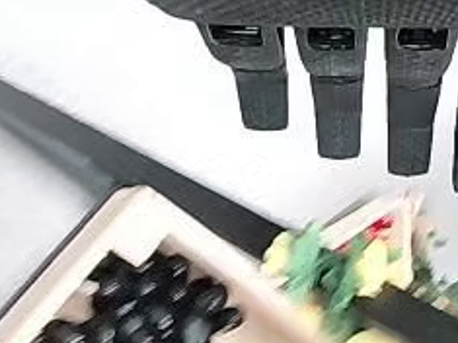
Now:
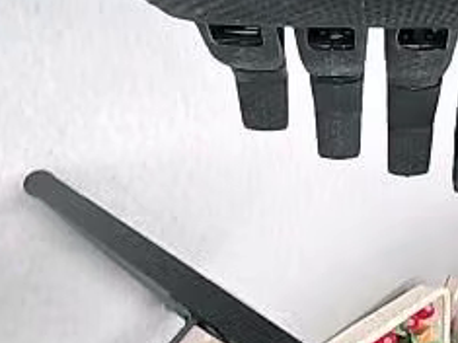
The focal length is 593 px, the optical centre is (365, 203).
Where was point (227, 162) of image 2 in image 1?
[161, 52]
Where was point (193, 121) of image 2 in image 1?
[118, 3]
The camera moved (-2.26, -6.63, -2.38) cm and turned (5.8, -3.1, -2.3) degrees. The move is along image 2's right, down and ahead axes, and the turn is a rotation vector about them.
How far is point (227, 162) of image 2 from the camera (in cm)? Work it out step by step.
In image 1: (161, 52)
Lens distortion: small
With the camera's turn undone = (161, 52) rotated by (-5.8, 3.1, 2.3) degrees = (205, 109)
Disparity in y = 109 − 162 = -53 px
Pixels from centre = 109 − 203 = -94 px
Depth = (focal length × move down − pixels from centre × move ahead) ÷ disparity = (593 × (-6.63) − (-94) × (-2.38)) ÷ (-53) = (-3931.59 − 223.72) ÷ (-53) = -4155.31 ÷ (-53) = 78.4 cm
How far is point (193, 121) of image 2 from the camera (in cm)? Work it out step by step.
In image 1: (118, 3)
Lens distortion: small
With the camera's turn undone = (118, 3) rotated by (-5.8, 3.1, 2.3) degrees = (168, 63)
Disparity in y = 63 − 121 = -58 px
Pixels from centre = 63 − 203 = -140 px
Depth = (focal length × move down − pixels from centre × move ahead) ÷ disparity = (593 × (-6.63) − (-140) × (-2.38)) ÷ (-58) = (-3931.59 − 333.2) ÷ (-58) = -4264.79 ÷ (-58) = 73.5 cm
